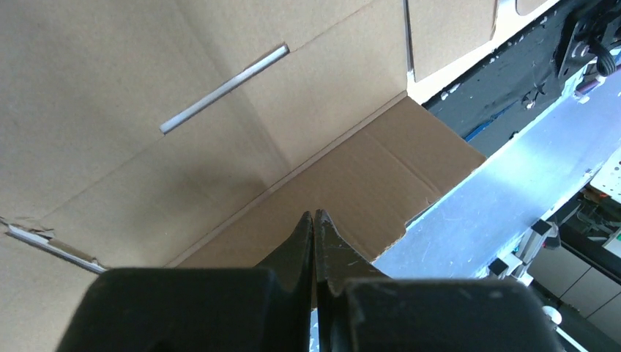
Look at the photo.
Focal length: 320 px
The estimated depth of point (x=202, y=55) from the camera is 0.113 m.
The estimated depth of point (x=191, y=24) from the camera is 0.106 m.
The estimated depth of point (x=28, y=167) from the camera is 0.103 m.
